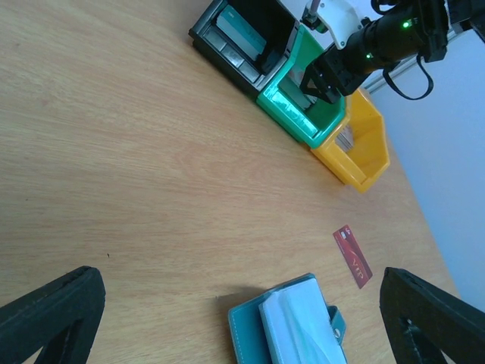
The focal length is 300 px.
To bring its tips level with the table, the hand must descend 160 millimeters.
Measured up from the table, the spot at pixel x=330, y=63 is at 113 millimeters.
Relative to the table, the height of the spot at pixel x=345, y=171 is 31 millimeters.
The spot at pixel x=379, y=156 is 66 millimeters above the table.
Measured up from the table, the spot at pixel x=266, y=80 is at 43 millimeters.
